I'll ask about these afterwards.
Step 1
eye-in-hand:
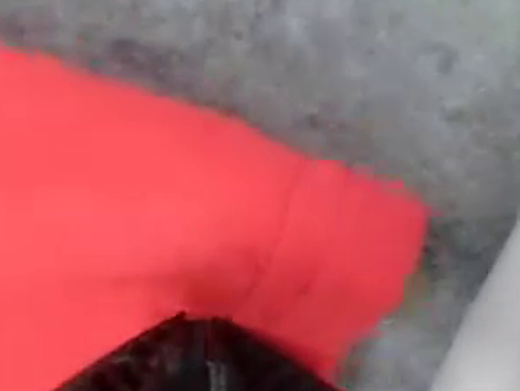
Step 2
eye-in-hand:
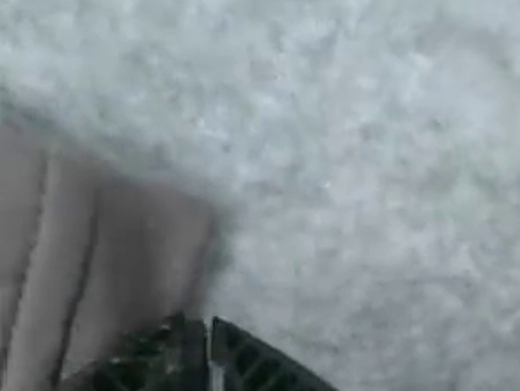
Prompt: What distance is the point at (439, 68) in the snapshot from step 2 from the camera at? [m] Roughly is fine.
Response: 0.12 m

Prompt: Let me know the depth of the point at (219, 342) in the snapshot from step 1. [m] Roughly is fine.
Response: 0.13 m

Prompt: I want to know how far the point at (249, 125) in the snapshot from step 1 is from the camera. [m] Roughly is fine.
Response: 0.12 m

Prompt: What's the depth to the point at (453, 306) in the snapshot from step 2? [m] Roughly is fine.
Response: 0.13 m

